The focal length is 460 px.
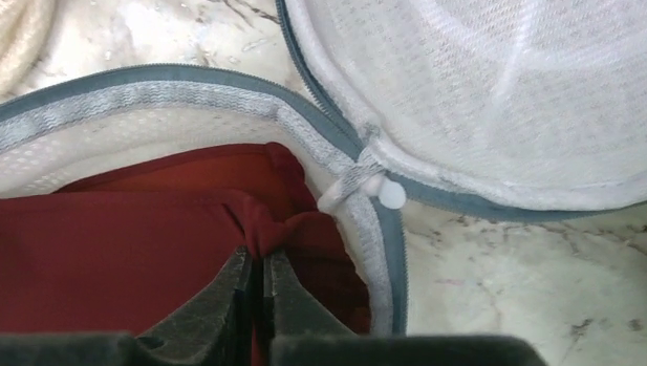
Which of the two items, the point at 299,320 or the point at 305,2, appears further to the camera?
the point at 305,2

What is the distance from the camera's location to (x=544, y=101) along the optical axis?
0.153 m

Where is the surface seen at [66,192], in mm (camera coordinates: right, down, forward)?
(-98, 4, 164)

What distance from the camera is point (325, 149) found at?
0.517ft

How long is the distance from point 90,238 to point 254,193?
0.063 meters

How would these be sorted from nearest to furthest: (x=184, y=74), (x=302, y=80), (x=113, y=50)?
(x=184, y=74) < (x=302, y=80) < (x=113, y=50)

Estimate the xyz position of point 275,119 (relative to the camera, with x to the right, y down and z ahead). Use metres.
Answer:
(-0.018, -0.023, 0.163)

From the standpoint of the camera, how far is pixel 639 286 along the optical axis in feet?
0.555

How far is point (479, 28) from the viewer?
152mm

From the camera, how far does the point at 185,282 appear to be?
15.9 centimetres

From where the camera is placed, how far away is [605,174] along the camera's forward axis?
5.99 inches

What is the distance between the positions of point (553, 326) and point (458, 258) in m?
0.044

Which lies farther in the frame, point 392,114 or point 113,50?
point 113,50

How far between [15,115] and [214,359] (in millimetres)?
125

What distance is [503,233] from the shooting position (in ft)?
0.581

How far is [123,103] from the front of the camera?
0.151 metres

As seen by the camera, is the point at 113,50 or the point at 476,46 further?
the point at 113,50

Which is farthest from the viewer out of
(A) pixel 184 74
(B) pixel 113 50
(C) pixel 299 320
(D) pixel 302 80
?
(B) pixel 113 50

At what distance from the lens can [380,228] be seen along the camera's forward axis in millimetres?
158

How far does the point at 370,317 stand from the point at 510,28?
105 millimetres

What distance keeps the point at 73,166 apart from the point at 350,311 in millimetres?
113

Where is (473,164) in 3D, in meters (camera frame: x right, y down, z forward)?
(0.049, -0.006, 0.156)

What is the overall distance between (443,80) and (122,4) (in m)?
0.141
